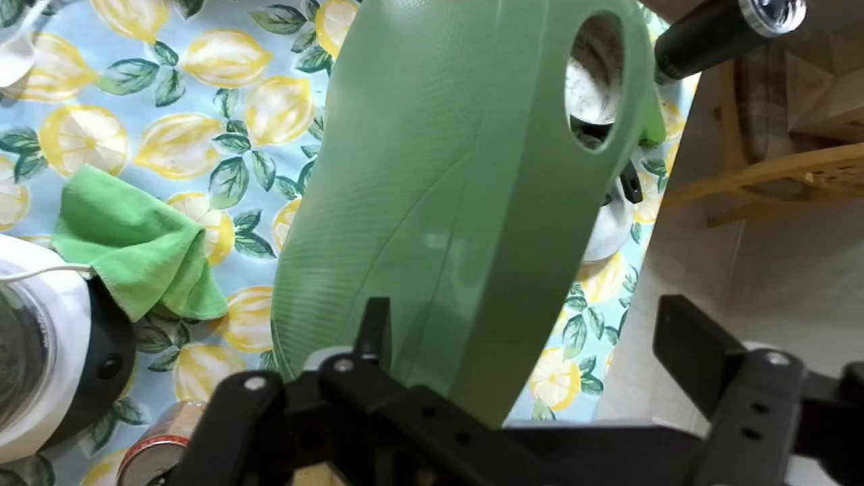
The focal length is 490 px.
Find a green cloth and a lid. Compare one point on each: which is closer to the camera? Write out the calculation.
Green cloth: pixel (124, 233), depth ≈ 45.5 cm
Lid: pixel (25, 329), depth ≈ 37.7 cm
Comparison: 37.7 < 45.5
Answer: lid
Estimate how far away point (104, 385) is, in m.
0.434
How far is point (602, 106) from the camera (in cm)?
65.9
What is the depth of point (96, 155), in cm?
46.9
